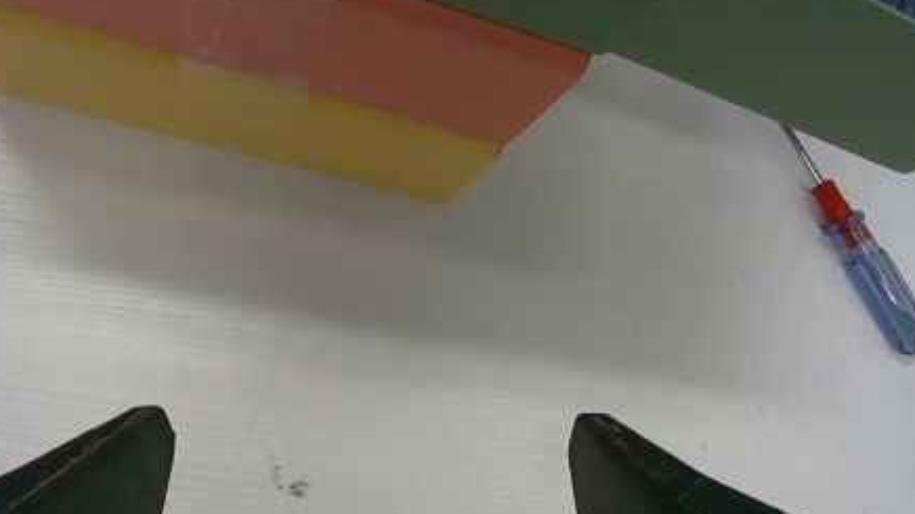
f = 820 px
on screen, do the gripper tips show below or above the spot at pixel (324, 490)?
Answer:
above
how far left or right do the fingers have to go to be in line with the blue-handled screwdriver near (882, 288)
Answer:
right by 254 millimetres
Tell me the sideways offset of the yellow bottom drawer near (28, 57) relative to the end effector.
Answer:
left by 125 millimetres
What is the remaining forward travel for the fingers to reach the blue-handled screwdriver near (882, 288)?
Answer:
206 millimetres
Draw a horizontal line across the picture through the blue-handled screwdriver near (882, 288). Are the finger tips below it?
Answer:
yes
